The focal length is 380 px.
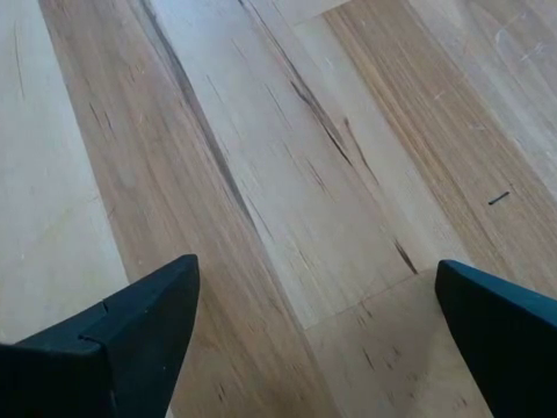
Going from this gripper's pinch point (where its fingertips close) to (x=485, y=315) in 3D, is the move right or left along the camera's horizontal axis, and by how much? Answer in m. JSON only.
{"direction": "right", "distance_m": 0.034}

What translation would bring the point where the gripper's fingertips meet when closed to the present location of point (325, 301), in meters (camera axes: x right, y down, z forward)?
(0.001, 0.009, 0.007)

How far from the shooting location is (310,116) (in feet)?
0.44

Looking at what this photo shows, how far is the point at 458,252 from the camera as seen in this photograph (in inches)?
4.51

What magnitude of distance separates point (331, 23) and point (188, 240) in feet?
0.32

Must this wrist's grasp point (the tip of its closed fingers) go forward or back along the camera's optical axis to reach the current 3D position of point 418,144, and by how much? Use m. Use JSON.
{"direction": "forward", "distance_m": 0.018}

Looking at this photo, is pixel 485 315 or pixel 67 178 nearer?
pixel 485 315

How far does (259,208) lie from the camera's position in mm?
127

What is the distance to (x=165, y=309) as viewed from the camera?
0.08 m

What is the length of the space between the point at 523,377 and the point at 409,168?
0.07m

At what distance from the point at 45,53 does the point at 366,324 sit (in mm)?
163

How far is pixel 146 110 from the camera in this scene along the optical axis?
0.14 meters

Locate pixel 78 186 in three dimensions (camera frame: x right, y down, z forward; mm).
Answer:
(-72, -8, 138)

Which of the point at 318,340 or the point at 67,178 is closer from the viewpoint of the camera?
the point at 318,340

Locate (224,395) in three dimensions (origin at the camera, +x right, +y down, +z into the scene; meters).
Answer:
(-0.016, 0.055, 0.112)

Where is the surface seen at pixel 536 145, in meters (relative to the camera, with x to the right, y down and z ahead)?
(0.085, -0.021, 0.121)

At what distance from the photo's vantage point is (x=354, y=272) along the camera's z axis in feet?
0.38

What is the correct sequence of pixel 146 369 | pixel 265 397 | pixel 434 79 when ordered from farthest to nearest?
1. pixel 434 79
2. pixel 265 397
3. pixel 146 369

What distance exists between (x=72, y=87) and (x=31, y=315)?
8.7cm

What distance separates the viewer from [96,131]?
143 millimetres

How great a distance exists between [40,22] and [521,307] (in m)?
0.20

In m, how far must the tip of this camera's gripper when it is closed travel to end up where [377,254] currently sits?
0.02

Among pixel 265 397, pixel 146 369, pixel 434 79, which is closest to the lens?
pixel 146 369

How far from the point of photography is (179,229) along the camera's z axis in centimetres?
12.8

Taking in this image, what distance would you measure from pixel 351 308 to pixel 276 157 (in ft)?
0.18

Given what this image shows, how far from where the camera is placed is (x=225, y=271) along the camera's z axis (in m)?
0.12
